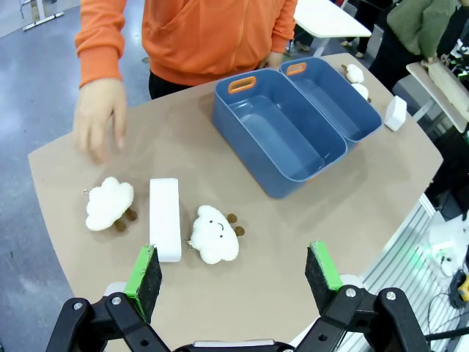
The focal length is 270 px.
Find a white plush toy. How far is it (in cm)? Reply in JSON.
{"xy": [214, 237], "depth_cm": 43.6}
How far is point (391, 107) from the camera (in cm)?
78.6
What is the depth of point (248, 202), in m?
0.53
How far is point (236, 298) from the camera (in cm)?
43.4
